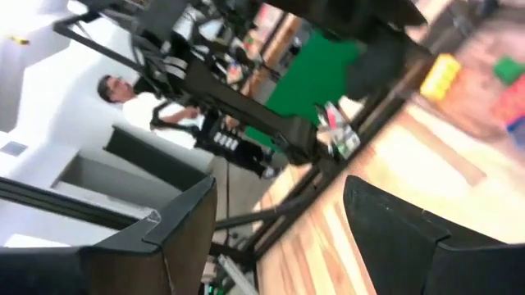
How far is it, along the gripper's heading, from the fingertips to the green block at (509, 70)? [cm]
Around 25.1 centimetres forward.
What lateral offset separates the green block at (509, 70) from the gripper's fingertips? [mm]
Something like 303 millimetres right.
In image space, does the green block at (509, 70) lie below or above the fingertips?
In the frame, the green block at (509, 70) is above the fingertips.
